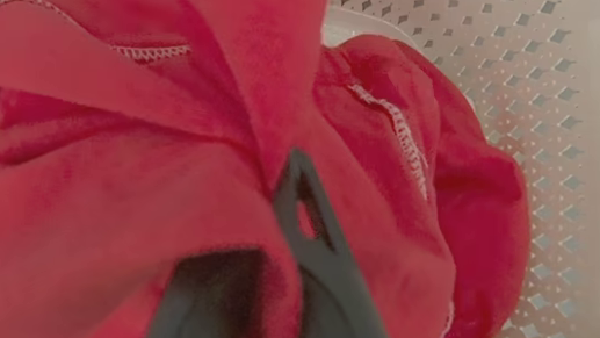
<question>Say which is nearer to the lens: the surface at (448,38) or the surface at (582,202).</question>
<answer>the surface at (582,202)</answer>
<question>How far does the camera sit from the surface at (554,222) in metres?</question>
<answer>~0.203 metres</answer>
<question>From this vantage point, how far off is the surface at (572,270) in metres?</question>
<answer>~0.198 metres</answer>
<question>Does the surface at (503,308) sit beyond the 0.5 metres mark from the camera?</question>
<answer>no</answer>
